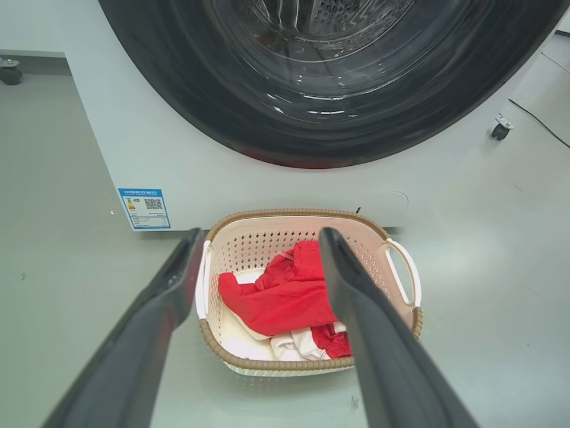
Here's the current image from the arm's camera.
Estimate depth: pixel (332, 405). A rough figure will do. ~44 cm
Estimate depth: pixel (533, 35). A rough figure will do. ~35 cm
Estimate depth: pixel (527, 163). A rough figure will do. ~116 cm
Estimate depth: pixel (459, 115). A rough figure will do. ~43 cm
